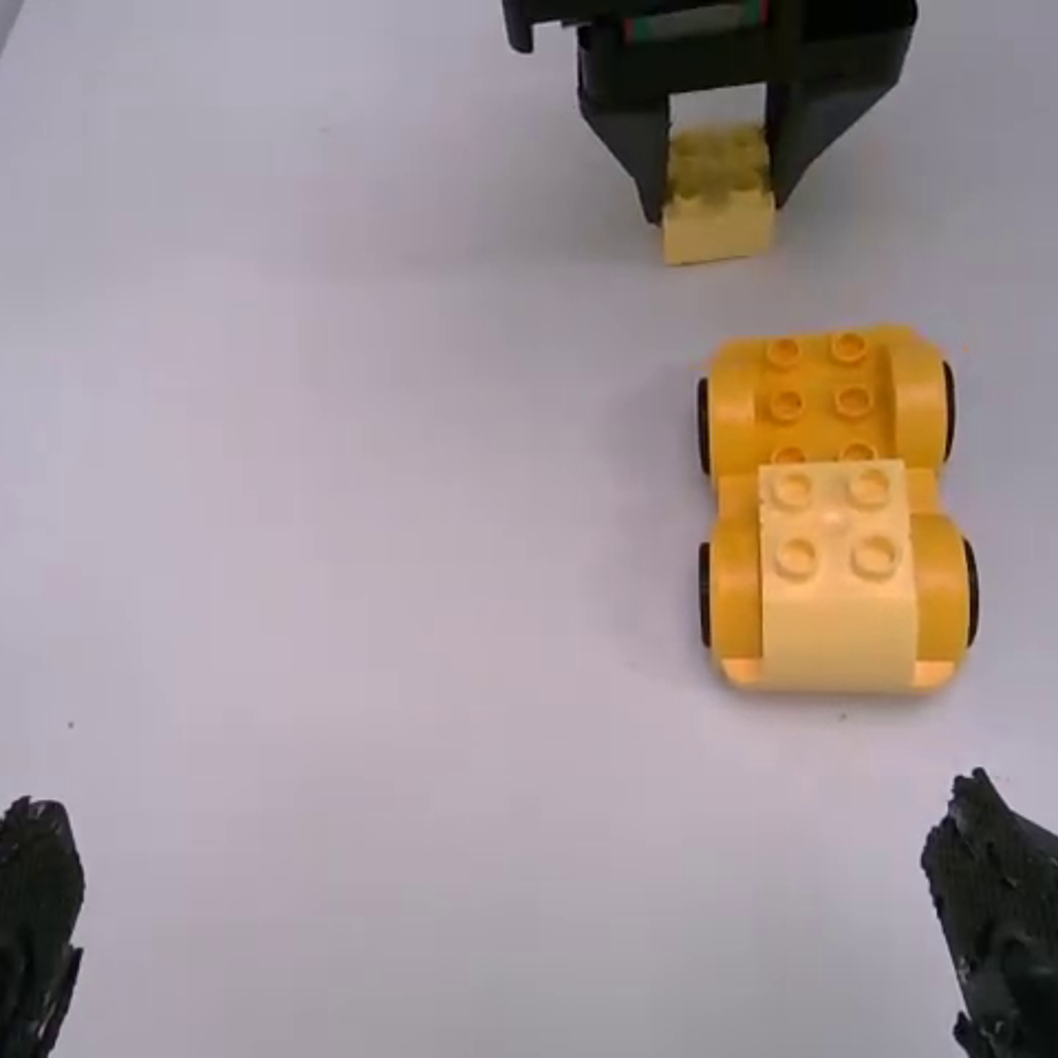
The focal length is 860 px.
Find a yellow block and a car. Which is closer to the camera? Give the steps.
Yellow block: pixel (717, 197), depth ≈ 25.2 cm
Car: pixel (834, 514), depth ≈ 19.0 cm
Compare the depths: 19.0 < 25.2
Closer: car
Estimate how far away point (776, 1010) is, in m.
0.192
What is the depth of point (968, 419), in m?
0.229
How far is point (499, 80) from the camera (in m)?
0.325
